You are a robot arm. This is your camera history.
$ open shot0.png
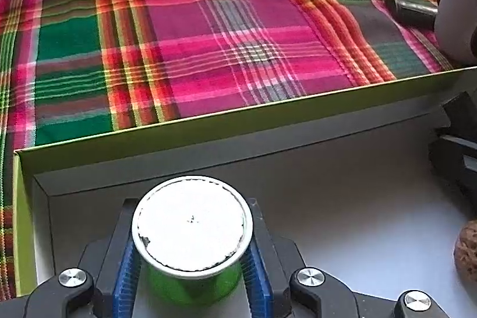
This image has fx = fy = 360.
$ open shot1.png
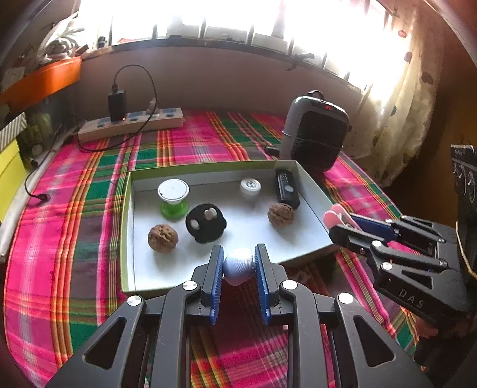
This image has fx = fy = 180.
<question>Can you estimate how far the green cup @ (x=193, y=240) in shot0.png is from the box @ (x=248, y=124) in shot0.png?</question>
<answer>Best guess: 5 centimeters.</answer>
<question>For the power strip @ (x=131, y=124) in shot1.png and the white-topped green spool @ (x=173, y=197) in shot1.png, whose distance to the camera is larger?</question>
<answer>The power strip is farther.</answer>
